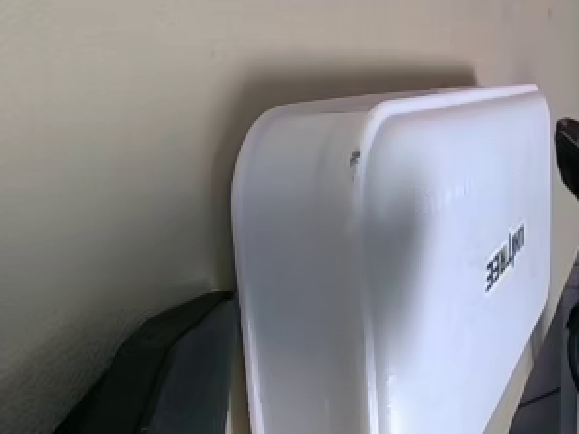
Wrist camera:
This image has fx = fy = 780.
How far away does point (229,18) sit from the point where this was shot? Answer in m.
0.134 m.
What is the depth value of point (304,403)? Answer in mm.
131 mm.
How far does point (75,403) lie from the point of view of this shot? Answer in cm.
10.9 cm.
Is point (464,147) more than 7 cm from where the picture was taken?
Yes.
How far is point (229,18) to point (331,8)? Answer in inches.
1.7 in.
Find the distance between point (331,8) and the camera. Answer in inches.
6.7 in.
